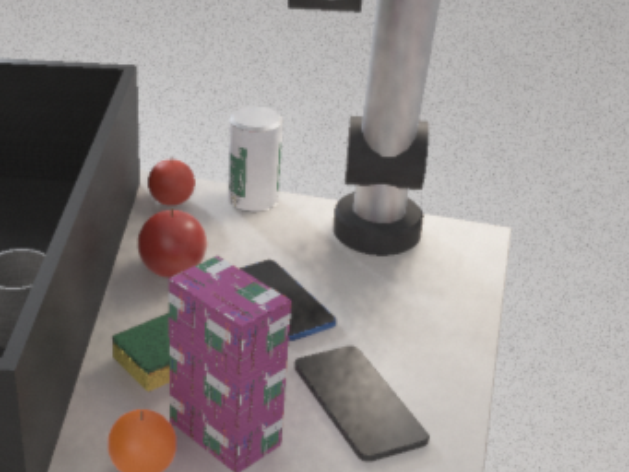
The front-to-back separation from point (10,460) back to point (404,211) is 0.45 metres.
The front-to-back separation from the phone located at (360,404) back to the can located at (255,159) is 0.26 metres.
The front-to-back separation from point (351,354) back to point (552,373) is 1.47 metres.
